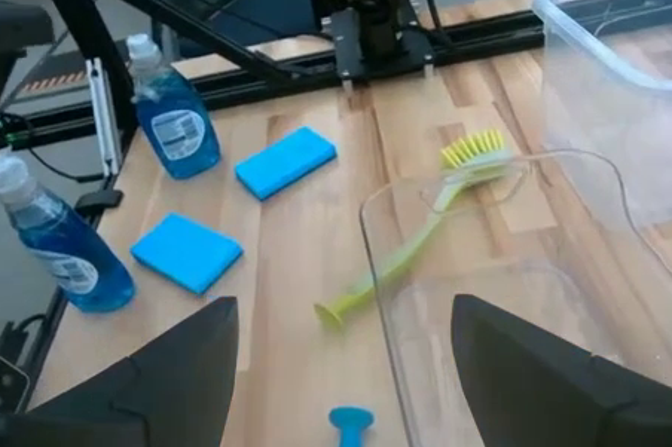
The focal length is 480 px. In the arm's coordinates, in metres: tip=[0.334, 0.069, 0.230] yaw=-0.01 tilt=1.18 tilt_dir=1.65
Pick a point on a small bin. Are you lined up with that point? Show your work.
Small bin: pixel (662, 82)
Where the gripper would land if lowered straight down: below the image
Gap right in the image: about 0.194 m
Gap up in the image: about 0.208 m
Image right, in the arm's axes = (cos(yaw), sin(yaw)) = (cos(-0.01), sin(-0.01)) = (1.000, -0.010)
Image up, in the arm's axes = (-sin(yaw), cos(yaw)) = (0.010, 1.000)
Move = gap right * image right + gap up * image up = 0.194 * (1.000, -0.010) + 0.208 * (0.010, 1.000) = (0.196, 0.206) m
Target = tip + move = (0.334, 0.069) + (0.196, 0.206) = (0.530, 0.275) m
Length of the move = sqrt(0.196^2 + 0.206^2) = 0.284 m
Lined up (within 0.02 m)? 0.284 >= 0.02, so no
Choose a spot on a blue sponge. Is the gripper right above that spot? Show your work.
Blue sponge: pixel (183, 250)
Where the gripper would land if lowered straight down: below the image
Gap right in the image: about -0.180 m
Gap up in the image: about 0.263 m
Image right, in the arm's axes = (cos(yaw), sin(yaw)) = (cos(-0.01), sin(-0.01)) = (1.000, -0.010)
Image up, in the arm's axes = (-sin(yaw), cos(yaw)) = (0.010, 1.000)
Move = gap right * image right + gap up * image up = -0.180 * (1.000, -0.010) + 0.263 * (0.010, 1.000) = (-0.177, 0.265) m
Target = tip + move = (0.334, 0.069) + (-0.177, 0.265) = (0.157, 0.334) m
Length of the move = sqrt((-0.177)^2 + 0.265^2) = 0.319 m
Lined up (within 0.02 m)? 0.319 >= 0.02, so no
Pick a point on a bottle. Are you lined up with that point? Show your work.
Bottle: pixel (61, 239)
Where the gripper would land if lowered straight down: below the image
Gap right in the image: about -0.246 m
Gap up in the image: about 0.215 m
Image right, in the arm's axes = (cos(yaw), sin(yaw)) = (cos(-0.01), sin(-0.01)) = (1.000, -0.010)
Image up, in the arm's axes = (-sin(yaw), cos(yaw)) = (0.010, 1.000)
Move = gap right * image right + gap up * image up = -0.246 * (1.000, -0.010) + 0.215 * (0.010, 1.000) = (-0.244, 0.217) m
Target = tip + move = (0.334, 0.069) + (-0.244, 0.217) = (0.090, 0.286) m
Length of the move = sqrt((-0.244)^2 + 0.217^2) = 0.327 m
Lined up (within 0.02 m)? 0.327 >= 0.02, so no
